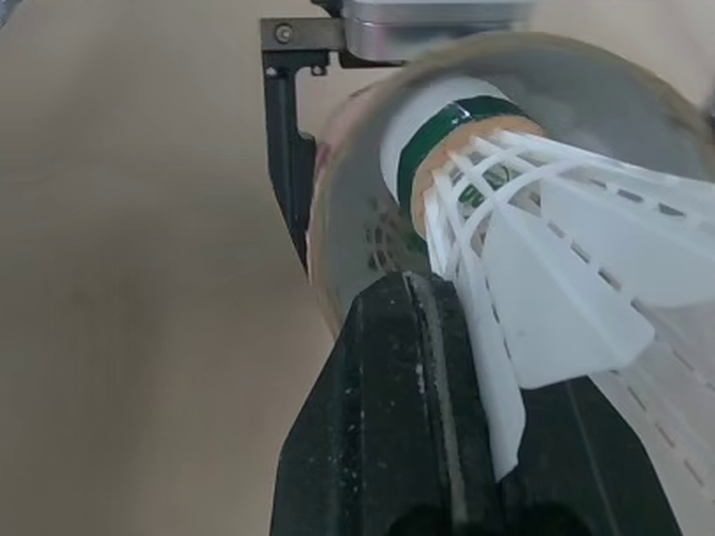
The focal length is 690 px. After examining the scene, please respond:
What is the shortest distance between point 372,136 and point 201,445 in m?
0.108

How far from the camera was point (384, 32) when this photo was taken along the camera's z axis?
149 mm

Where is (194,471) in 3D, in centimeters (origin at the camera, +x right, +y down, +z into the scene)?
(-4.5, 5.6, 19.5)

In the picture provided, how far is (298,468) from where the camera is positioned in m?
0.063

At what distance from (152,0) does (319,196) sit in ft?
0.941

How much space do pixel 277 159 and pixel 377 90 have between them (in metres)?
0.081

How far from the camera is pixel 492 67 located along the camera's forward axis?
5.10 inches

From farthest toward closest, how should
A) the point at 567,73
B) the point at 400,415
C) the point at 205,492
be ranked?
1. the point at 205,492
2. the point at 567,73
3. the point at 400,415

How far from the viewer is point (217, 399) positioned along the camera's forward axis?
0.689ft

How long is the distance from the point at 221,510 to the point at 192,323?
6.3 cm

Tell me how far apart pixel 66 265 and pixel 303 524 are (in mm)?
205

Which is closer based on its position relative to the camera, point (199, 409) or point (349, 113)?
point (349, 113)

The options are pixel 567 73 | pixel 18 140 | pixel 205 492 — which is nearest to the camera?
pixel 567 73

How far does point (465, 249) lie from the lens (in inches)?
3.45

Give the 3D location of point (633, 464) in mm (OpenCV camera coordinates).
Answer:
(24, 17, 61)

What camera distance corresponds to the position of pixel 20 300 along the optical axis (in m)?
0.228

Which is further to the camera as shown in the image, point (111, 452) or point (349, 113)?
point (111, 452)

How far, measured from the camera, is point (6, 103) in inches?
11.82

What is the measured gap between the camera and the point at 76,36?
1.123ft

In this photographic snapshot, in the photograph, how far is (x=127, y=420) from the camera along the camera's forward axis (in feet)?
0.665

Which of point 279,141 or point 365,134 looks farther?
point 279,141

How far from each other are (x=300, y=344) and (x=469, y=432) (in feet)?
0.547

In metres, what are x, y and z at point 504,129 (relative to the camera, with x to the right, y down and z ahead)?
(0.024, -0.023, 0.113)
